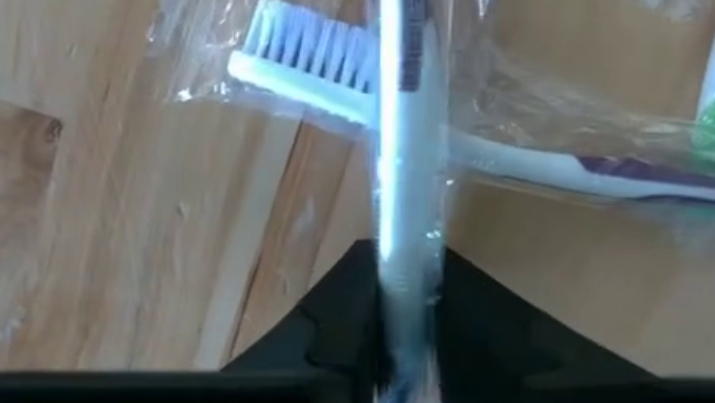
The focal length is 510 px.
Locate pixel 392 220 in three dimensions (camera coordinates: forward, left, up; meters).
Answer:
(0.086, -0.006, -0.003)

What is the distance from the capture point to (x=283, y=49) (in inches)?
3.62

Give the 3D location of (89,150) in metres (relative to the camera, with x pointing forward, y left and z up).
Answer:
(0.096, 0.051, 0.010)

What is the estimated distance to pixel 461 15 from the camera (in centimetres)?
9.5

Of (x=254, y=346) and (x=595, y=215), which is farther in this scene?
(x=595, y=215)

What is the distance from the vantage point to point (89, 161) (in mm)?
97

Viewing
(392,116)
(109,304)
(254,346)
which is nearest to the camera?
(254,346)

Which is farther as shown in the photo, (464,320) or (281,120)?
(281,120)

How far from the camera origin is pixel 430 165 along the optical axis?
8.5 cm

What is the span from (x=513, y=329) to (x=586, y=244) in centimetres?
5.2

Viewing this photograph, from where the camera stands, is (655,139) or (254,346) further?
(655,139)

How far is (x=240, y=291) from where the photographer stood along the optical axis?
0.11 meters

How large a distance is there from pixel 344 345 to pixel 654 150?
78 millimetres

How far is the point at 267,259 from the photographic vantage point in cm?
10.6

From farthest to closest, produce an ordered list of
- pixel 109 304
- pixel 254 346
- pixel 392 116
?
pixel 109 304 → pixel 392 116 → pixel 254 346

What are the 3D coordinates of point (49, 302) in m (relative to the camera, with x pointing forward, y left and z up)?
(0.104, 0.063, -0.021)

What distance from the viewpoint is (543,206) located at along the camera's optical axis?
10.8 cm

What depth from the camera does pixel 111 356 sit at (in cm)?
10.8

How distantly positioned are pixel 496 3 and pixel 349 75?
3.1cm

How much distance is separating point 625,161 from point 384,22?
5.2 centimetres

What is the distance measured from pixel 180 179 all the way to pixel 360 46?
43mm

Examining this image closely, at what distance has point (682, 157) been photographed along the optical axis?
103 millimetres

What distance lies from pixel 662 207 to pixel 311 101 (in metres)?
0.08
